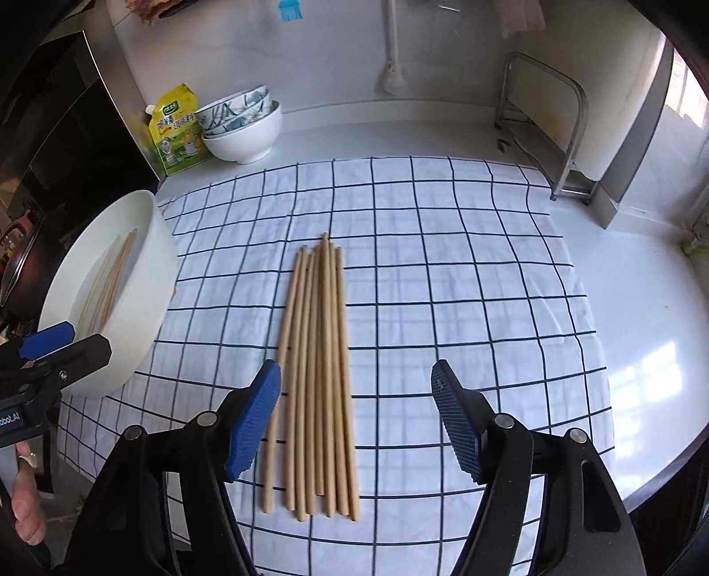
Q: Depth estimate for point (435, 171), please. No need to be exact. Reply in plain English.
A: Roughly 276mm.
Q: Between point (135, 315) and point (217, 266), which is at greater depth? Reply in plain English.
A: point (217, 266)
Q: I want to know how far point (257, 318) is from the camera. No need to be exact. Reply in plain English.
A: Close to 234mm.
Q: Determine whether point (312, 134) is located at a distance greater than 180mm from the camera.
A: Yes
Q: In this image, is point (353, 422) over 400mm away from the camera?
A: No
